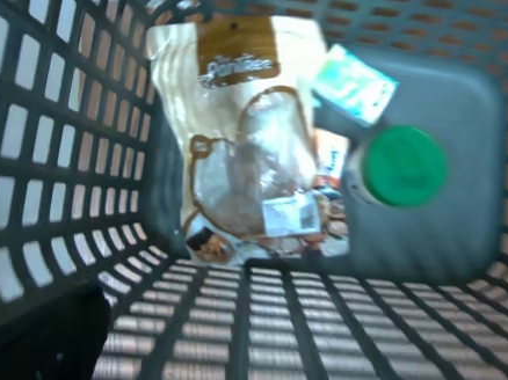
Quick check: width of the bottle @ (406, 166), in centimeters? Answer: 8.4
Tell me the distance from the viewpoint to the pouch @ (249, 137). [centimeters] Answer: 32.7
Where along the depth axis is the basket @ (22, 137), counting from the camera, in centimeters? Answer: 18.8
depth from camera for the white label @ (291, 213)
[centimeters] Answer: 33.6
